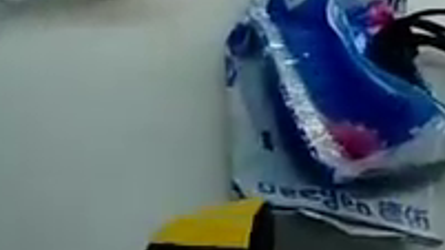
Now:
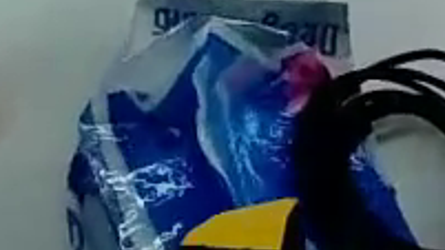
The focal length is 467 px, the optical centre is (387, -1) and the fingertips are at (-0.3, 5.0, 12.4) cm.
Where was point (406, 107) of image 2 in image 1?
[439, 45]
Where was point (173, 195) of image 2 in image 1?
[310, 60]
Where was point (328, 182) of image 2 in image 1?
[395, 67]
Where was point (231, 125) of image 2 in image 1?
[343, 27]
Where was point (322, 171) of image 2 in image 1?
[392, 66]
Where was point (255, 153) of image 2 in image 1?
[354, 45]
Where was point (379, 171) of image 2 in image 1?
[422, 77]
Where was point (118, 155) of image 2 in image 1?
[274, 31]
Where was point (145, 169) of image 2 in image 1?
[289, 43]
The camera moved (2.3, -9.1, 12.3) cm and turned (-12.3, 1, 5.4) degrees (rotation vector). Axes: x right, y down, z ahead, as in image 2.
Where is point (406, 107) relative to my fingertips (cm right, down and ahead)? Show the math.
Same point in image 1: (439, 45)
Lens distortion: small
Without the rotation = (439, 45) rotated by (12.3, -1, -5.4) degrees = (430, -60)
Shift in y = -60 - 107 = -167 px
Pixels from centre = -60 - (-1) = -59 px
Depth = (focal length · move down - pixels from centre · move ahead) / shift = (467 · (-9.1) - (-59) · 12.3) / (-167) = (-4249.7 - (-725.7)) / (-167) = -3524 / (-167) = 21.1 cm
Right of the camera = (x - centre x) · depth / focal length = (406 - 387) · 21.1 / 467 = 0.9 cm
Down from the camera = (y - centre y) · depth / focal length = (107 - (-1)) · 21.1 / 467 = 4.9 cm
Offset = (right, down, depth) - fingertips = (0.9, 4.9, 21.1) - (-0.3, 5.0, 12.4) = (1.2, -0.1, 8.7) cm
Between the fingers? no
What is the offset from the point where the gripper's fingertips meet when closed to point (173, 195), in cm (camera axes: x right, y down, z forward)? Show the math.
Same point in image 1: (310, 60)
Lens distortion: too large to triangulate
Depth ≈ 13.8 cm
Right of the camera ≈ -7.3 cm
Down from the camera ≈ 6.8 cm
Offset = (right, down, depth) - fingertips = (-7.3, 6.8, 13.8) - (-0.3, 5.0, 12.4) = (-7.0, 1.8, 1.4) cm
Between the fingers? no
